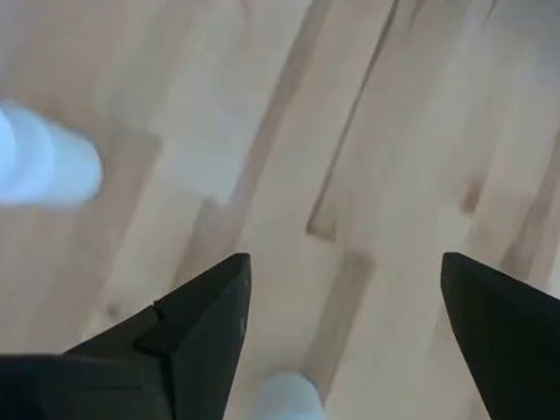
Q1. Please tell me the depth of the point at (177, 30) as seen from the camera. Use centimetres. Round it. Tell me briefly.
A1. Depth: 22 cm.

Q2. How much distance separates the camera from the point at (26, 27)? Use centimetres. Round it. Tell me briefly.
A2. Looks like 22 cm.

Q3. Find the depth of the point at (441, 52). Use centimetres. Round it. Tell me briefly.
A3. Close to 22 cm.

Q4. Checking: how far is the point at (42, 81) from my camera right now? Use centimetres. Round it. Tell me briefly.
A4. About 22 cm from the camera.

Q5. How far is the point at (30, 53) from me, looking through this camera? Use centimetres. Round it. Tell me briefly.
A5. Looks like 22 cm.

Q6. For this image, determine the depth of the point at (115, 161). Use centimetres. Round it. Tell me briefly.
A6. Maybe 22 cm.

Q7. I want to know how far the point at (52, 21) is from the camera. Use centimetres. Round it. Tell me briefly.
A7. The point at (52, 21) sits about 22 cm away.

